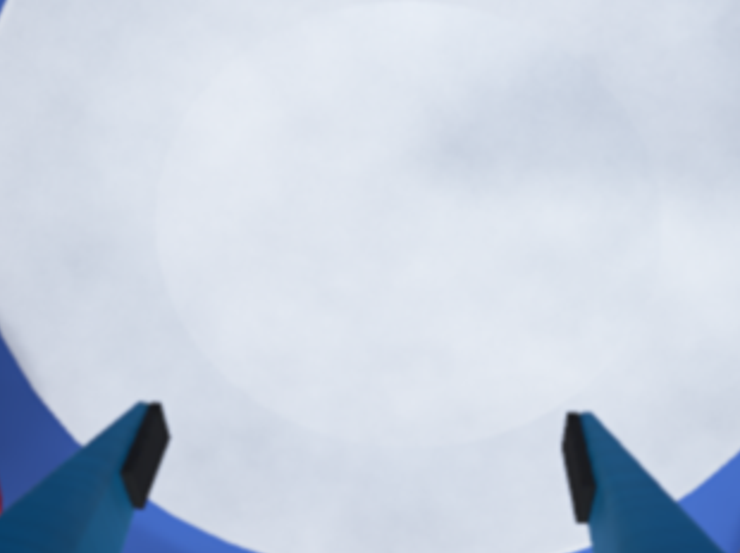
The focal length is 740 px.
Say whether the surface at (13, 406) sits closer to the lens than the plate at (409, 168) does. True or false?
False

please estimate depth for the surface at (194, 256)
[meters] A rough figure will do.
~0.21 m

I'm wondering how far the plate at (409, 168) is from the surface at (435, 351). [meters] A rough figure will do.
~0.06 m

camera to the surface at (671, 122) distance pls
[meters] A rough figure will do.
~0.17 m

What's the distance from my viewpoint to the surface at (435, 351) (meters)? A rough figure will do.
~0.22 m

